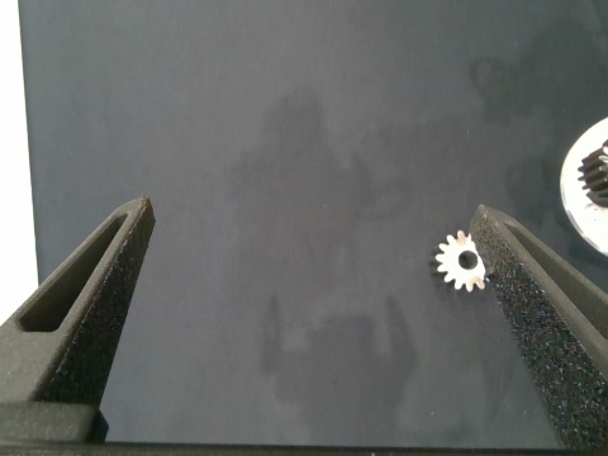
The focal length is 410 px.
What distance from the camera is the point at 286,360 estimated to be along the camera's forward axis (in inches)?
14.71

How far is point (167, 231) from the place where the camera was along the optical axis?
405 mm

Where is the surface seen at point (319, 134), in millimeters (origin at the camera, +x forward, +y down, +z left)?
(409, -92, -15)

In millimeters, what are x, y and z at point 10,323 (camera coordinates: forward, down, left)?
(73, 18, 55)

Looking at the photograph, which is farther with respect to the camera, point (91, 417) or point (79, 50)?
point (79, 50)

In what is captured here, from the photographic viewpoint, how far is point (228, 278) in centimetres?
39.2

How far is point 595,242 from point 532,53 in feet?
0.612

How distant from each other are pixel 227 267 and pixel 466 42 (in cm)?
32.3

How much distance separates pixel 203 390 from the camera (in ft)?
1.230

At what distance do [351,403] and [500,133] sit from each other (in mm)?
282

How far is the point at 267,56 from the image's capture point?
42.9 cm

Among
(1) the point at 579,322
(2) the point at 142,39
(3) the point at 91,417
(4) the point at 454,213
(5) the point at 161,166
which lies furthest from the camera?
(2) the point at 142,39

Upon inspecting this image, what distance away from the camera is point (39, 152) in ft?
1.417

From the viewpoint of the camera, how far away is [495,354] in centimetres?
36.0

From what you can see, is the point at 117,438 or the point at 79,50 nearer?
the point at 117,438

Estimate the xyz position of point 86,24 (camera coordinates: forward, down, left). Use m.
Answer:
(0.456, -0.235, 0.251)

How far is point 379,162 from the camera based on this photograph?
399 mm

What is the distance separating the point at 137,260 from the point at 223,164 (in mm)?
316

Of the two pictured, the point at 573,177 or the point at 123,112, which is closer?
the point at 573,177

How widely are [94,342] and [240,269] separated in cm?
31.2

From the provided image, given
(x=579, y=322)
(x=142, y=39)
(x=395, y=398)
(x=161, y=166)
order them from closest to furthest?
(x=579, y=322), (x=395, y=398), (x=161, y=166), (x=142, y=39)

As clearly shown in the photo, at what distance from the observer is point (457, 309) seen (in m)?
0.369
